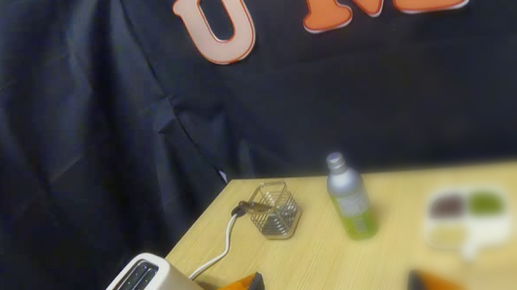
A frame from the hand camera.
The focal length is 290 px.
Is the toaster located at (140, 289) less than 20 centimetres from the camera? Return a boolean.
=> false
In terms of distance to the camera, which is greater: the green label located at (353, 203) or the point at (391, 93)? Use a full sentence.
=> Of the pair the green label located at (353, 203) and the point at (391, 93), the one farther out is the point at (391, 93).
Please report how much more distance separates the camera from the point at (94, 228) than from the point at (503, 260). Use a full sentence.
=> The range offset of the point at (94, 228) beyond the point at (503, 260) is 59.1 centimetres.
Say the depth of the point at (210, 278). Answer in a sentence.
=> The camera's distance to the point at (210, 278) comes out to 56.9 centimetres.
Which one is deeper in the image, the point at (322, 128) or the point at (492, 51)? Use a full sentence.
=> Comparing how far the point at (492, 51) and the point at (322, 128) are from the camera, the farther is the point at (322, 128).
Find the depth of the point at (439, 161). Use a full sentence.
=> Seen from the camera, the point at (439, 161) lies at a depth of 61.9 centimetres.
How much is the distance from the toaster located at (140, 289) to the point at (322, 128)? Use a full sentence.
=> The actual distance between the toaster located at (140, 289) and the point at (322, 128) is close to 63.6 centimetres.
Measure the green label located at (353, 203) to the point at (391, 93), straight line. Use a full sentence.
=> In the real scene, the green label located at (353, 203) and the point at (391, 93) are separated by 32.5 centimetres, point to point.
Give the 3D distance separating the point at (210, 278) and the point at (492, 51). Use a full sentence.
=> The 3D distance between the point at (210, 278) and the point at (492, 51) comes to 80.7 centimetres.
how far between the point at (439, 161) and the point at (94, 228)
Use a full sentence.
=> The distance separating the point at (439, 161) and the point at (94, 228) is roughly 112.4 centimetres.
